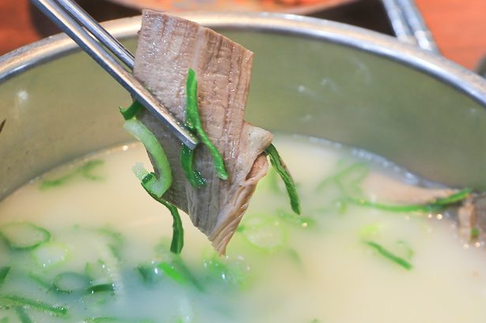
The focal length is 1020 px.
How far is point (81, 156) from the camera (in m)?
0.396
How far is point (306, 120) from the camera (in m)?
0.401
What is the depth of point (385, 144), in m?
0.395
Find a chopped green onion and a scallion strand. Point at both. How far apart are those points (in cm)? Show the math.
Chopped green onion: at (418, 206), depth ≈ 38.1 cm
Scallion strand: at (198, 124), depth ≈ 29.0 cm
Difference across the image ≈ 8.3 cm
Depth difference = 38.1 - 29.0 = 9.1 cm
Distance = √(difference across the image² + depth difference²) = √(8.3² + 9.1²) = 12.3 cm
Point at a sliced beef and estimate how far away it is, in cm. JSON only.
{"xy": [217, 117], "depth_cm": 29.5}
